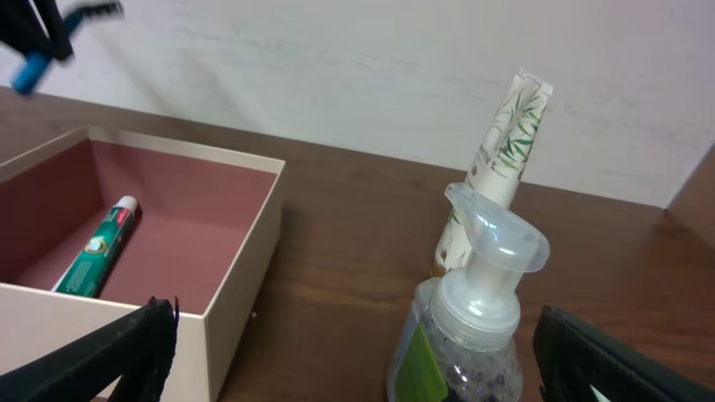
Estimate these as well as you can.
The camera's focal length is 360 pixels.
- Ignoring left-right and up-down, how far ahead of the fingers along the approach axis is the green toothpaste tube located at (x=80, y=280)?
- About 15.2cm.
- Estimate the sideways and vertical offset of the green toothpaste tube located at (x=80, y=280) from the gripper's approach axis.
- Left 21.2cm, then down 10.1cm.
